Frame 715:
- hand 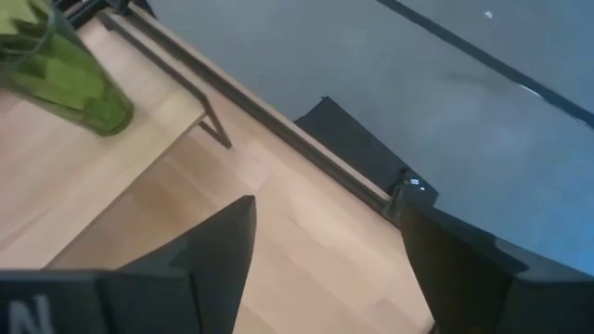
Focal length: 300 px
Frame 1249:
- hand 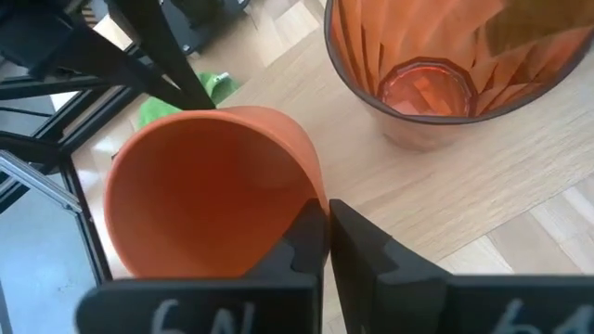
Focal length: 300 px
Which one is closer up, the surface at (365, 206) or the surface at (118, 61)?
the surface at (118, 61)
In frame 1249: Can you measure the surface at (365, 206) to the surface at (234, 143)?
10.3 centimetres
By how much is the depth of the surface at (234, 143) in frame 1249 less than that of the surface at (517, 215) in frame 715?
116.3 centimetres
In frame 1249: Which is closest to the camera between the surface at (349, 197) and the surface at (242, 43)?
the surface at (349, 197)
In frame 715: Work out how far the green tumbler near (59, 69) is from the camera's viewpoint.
26.5 centimetres
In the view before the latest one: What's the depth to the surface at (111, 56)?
41.3 centimetres
